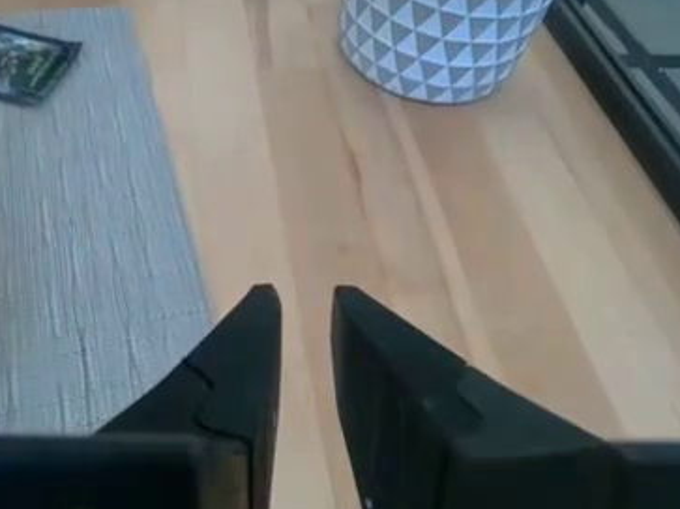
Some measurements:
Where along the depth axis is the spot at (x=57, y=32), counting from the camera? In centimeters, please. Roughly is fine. Close to 39 cm.
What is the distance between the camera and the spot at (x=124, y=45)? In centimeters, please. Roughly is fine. It's about 39 cm away.
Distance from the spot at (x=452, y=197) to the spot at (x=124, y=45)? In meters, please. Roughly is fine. approx 0.24 m
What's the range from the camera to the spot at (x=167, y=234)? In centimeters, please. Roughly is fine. Somewhere near 31 cm.
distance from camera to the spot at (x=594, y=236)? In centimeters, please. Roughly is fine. Maybe 38 cm.
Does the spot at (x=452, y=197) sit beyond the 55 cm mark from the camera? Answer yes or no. no
